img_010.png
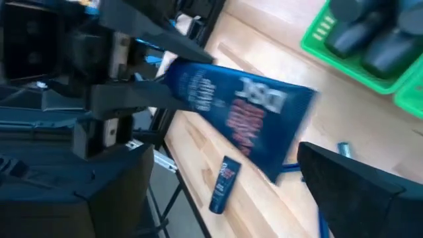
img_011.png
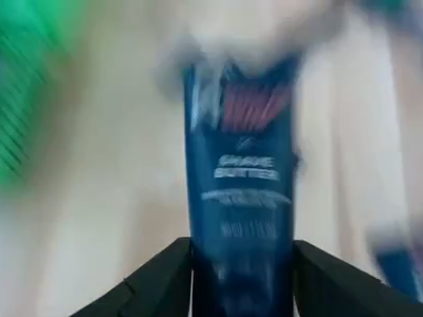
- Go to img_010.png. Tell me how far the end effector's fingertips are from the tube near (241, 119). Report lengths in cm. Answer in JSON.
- {"result_cm": 2.0}
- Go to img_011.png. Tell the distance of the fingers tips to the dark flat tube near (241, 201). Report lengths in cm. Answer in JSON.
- {"result_cm": 2.4}
